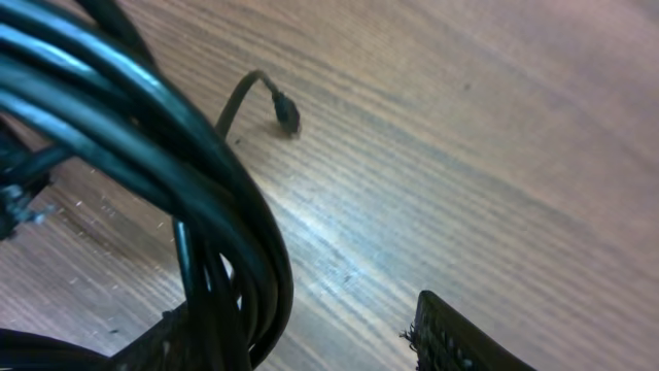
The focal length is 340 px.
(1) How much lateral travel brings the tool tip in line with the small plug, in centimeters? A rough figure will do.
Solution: From here, 3 cm to the left.
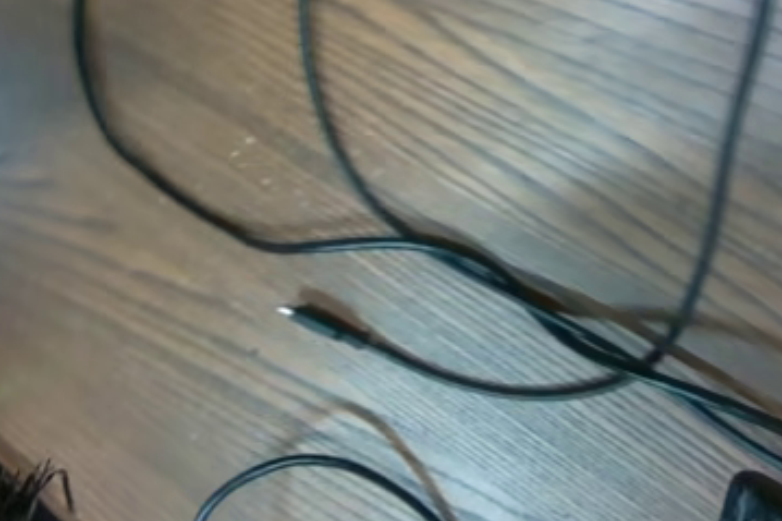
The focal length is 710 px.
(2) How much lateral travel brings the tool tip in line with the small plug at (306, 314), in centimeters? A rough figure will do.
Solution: From here, 3 cm to the left.
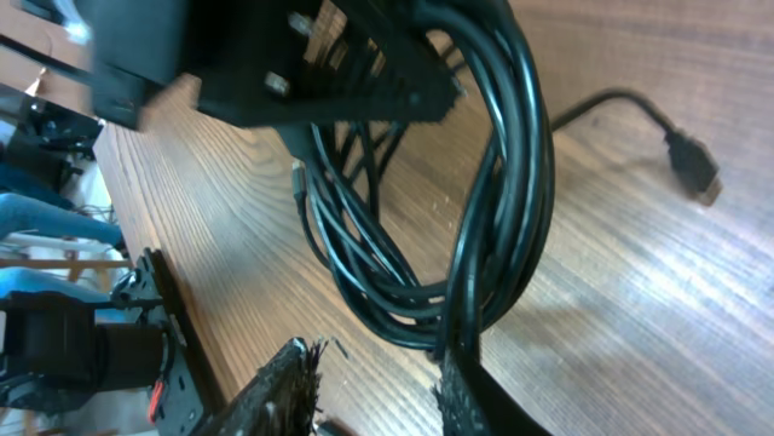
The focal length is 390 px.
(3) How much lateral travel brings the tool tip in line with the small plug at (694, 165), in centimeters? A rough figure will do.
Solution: From here, 17 cm to the right.
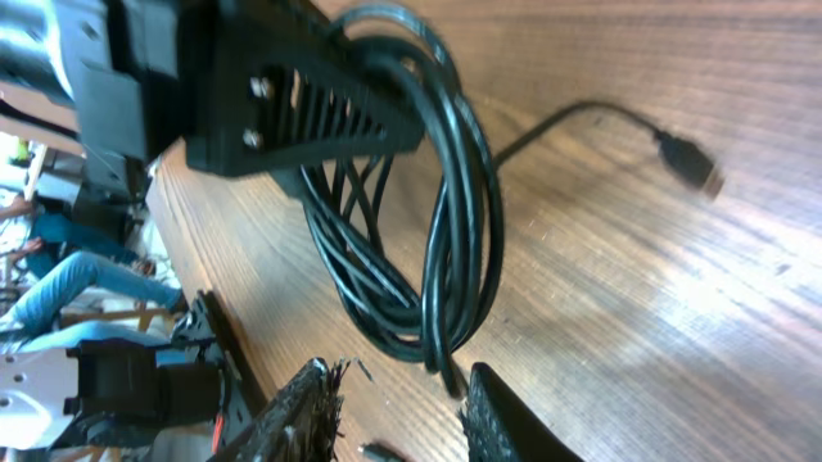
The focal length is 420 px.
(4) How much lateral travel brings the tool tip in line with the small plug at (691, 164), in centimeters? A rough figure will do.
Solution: From here, 15 cm to the right.
